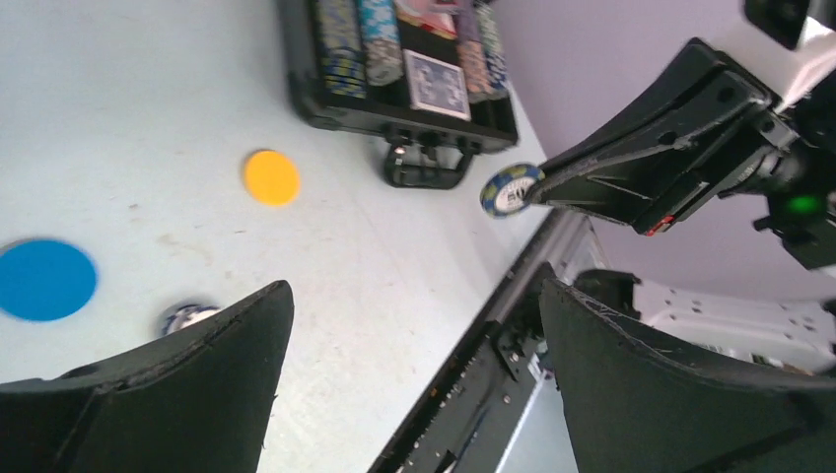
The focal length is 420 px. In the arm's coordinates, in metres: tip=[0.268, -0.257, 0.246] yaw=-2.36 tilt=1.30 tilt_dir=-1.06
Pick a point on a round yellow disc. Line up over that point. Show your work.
Round yellow disc: pixel (271, 176)
Going straight down, the gripper lands at: (200, 335)
Error right in the image ~ 0.038 m
Error up in the image ~ 0.140 m
Image right, in the arm's axes = (cos(yaw), sin(yaw)) = (cos(-2.36), sin(-2.36)) = (-0.710, -0.704)
Image up, in the arm's axes = (-sin(yaw), cos(yaw)) = (0.704, -0.710)
Move = error right * image right + error up * image up = 0.038 * (-0.710, -0.704) + 0.140 * (0.704, -0.710) = (0.072, -0.126) m
New position = tip + move = (0.268, -0.257) + (0.072, -0.126) = (0.340, -0.383) m
Length of the move = sqrt(0.072**2 + (-0.126)**2) = 0.145 m
Lined up before the move (within 0.02 m)? 0.145 >= 0.02, so no
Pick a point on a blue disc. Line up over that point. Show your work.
Blue disc: pixel (47, 271)
Going straight down, the gripper lands at: (200, 335)
Error right in the image ~ -0.094 m
Error up in the image ~ 0.033 m
Image right, in the arm's axes = (cos(yaw), sin(yaw)) = (cos(-2.36), sin(-2.36)) = (-0.710, -0.704)
Image up, in the arm's axes = (-sin(yaw), cos(yaw)) = (0.704, -0.710)
Move = error right * image right + error up * image up = -0.094 * (-0.710, -0.704) + 0.033 * (0.704, -0.710) = (0.090, 0.043) m
New position = tip + move = (0.268, -0.257) + (0.090, 0.043) = (0.358, -0.214) m
Length of the move = sqrt(0.090**2 + 0.043**2) = 0.100 m
Lined up before the move (within 0.02 m)? 0.100 >= 0.02, so no
